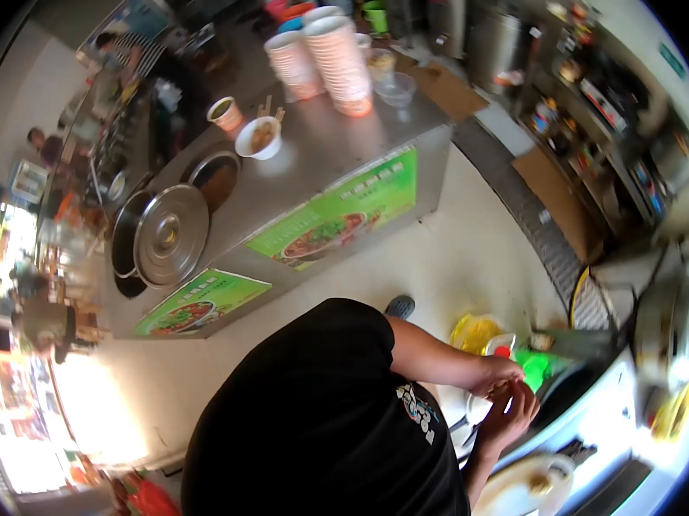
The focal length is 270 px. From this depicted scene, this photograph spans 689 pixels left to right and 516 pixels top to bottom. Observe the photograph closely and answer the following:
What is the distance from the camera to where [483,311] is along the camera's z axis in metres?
1.21

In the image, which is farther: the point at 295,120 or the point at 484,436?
the point at 295,120

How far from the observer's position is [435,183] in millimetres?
1019

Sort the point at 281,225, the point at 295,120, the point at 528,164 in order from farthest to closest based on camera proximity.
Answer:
the point at 528,164 → the point at 295,120 → the point at 281,225

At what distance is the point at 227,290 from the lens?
1038 millimetres

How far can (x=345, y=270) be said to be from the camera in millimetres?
1520

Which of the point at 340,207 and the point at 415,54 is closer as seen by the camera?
the point at 340,207

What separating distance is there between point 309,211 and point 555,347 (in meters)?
1.29

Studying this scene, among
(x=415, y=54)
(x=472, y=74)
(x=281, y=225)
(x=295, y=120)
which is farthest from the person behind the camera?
(x=415, y=54)

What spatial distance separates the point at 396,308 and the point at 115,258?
1.44m

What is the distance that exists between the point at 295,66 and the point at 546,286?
1.48 metres

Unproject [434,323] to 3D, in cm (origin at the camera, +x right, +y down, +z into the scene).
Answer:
(49.2, 35.7, 136.7)

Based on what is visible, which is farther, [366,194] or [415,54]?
[415,54]

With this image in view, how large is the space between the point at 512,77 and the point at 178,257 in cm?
197.3

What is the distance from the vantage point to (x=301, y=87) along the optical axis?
78.4 centimetres

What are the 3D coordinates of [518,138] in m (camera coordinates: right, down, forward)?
(1.050, -0.723, 1.234)

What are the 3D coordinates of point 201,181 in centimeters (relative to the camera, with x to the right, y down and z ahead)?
(-60.7, -33.5, 99.1)

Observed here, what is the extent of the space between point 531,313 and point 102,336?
3663mm

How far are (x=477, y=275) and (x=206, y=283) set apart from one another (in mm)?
1245

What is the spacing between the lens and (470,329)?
3.620 ft

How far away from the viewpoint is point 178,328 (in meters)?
1.13

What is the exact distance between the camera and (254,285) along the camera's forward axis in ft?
3.65

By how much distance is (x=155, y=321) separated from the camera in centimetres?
91.9
